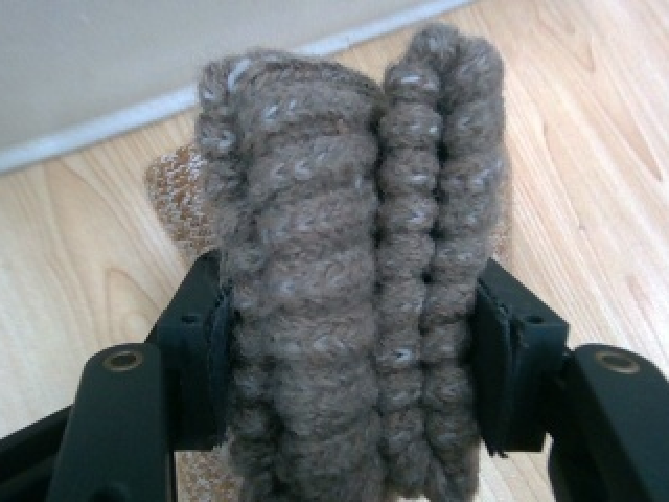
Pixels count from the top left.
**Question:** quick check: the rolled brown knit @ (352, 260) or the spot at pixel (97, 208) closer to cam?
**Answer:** rolled brown knit @ (352, 260)

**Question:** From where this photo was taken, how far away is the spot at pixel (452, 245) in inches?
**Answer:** 3

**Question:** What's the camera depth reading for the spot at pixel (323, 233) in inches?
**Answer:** 3

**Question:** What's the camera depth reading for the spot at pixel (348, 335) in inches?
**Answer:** 3

